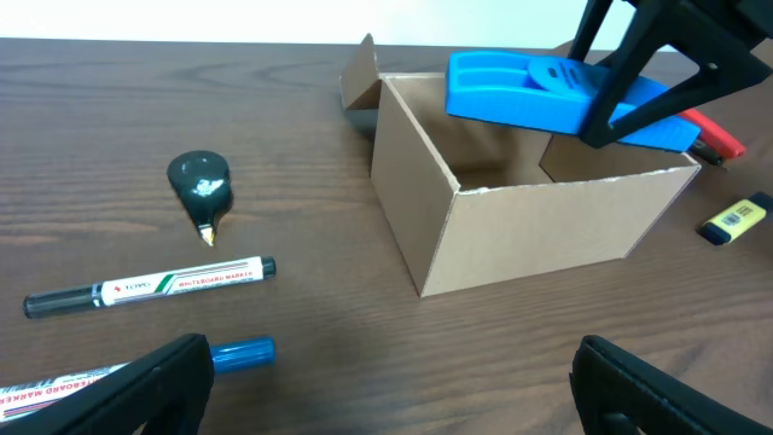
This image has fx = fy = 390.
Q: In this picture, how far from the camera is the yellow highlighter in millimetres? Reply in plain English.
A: The camera is 374 millimeters from the yellow highlighter.
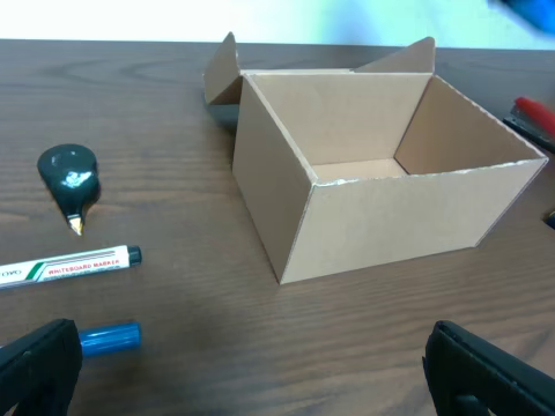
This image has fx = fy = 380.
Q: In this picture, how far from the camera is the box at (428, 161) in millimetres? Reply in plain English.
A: The camera is 371 millimeters from the box.
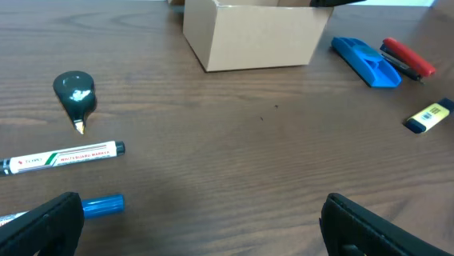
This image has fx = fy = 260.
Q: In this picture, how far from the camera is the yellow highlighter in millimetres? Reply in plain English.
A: The camera is 359 millimeters from the yellow highlighter.
